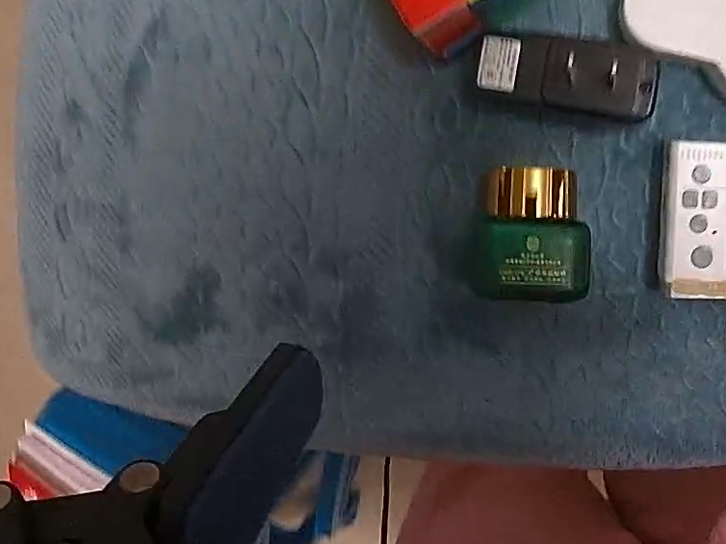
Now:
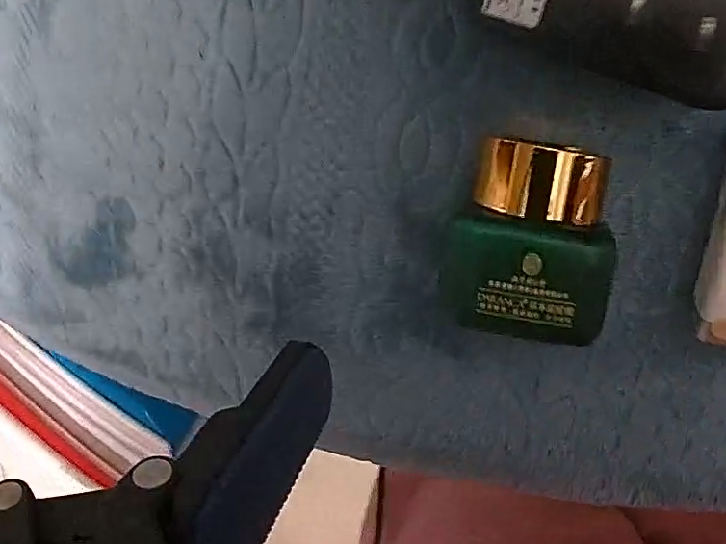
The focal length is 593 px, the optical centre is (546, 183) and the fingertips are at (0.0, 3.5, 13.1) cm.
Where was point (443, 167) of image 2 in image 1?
[461, 203]
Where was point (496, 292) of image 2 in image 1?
[511, 266]
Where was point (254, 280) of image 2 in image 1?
[324, 313]
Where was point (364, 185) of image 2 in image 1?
[405, 225]
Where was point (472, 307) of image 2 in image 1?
[495, 283]
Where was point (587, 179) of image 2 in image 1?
[562, 188]
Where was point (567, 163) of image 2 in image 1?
[546, 177]
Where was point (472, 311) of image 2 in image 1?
[496, 286]
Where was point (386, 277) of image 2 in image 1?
[429, 294]
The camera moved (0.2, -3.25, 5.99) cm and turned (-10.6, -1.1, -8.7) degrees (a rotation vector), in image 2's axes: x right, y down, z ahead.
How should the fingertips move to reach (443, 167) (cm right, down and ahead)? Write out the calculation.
Match in image 1: (461, 203)
Lens distortion: small
Without the rotation = (461, 203) rotated by (10.6, 1.1, 8.7) degrees = (478, 81)
Disparity in y = 81 − 167 = -86 px
Pixels from centre = 81 − 183 = -102 px
Depth = (focal length × move down − pixels from centre × move ahead) ÷ disparity = (593 × (-3.25) − (-102) × 5.99) ÷ (-86) = (-1927.25 − (-610.98)) ÷ (-86) = -1316.27 ÷ (-86) = 15.3 cm
Right of the camera = (x − centre x) × depth ÷ focal length = (443 − 546) × 15.3 ÷ 593 = -2.7 cm
Down from the camera = (y − centre y) × depth ÷ focal length = (167 − 183) × 15.3 ÷ 593 = -0.4 cm
From the fingertips = (right, down, depth) − fingertips = (-2.7, -0.4, 15.3) − (0.0, 3.5, 13.1) = (-2.7, -3.9, 2.2) cm
Between the fingers? no
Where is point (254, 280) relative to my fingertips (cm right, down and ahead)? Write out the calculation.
Match in image 1: (324, 313)
Lens distortion: large, but it mostly cancels out here
Without the rotation = (324, 313) rotated by (10.6, 1.1, 8.7) degrees = (332, 168)
Disparity in y = 168 − 280 = -112 px
Pixels from centre = 168 − 183 = -15 px
Depth = (focal length × move down − pixels from centre × move ahead) ÷ disparity = (593 × (-3.25) − (-15) × 5.99) ÷ (-112) = (-1927.25 − (-89.85)) ÷ (-112) = -1837.4 ÷ (-112) = 16.4 cm
Right of the camera ≈ -8.9 cm
Down from the camera ≈ 3.0 cm
From the fingertips = (right, down, depth) − fingertips = (-8.9, 3.0, 16.4) − (0.0, 3.5, 13.1) = (-8.9, -0.5, 3.3) cm
Between the fingers? no
